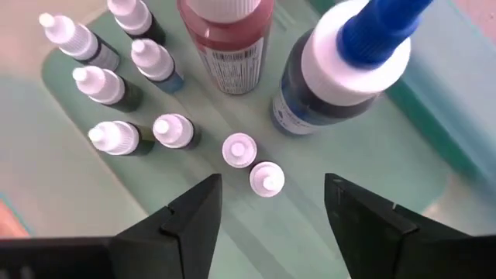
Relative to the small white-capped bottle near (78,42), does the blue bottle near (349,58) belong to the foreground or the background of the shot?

The foreground.

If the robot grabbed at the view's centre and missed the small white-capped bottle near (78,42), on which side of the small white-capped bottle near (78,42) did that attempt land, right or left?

Right.

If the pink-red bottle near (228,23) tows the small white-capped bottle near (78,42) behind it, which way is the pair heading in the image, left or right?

Right.

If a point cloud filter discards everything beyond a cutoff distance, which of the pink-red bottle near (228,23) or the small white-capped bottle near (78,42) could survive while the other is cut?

The pink-red bottle.

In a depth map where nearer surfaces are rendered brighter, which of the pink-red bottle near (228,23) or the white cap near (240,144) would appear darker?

The white cap.

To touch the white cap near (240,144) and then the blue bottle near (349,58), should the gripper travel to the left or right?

Right.

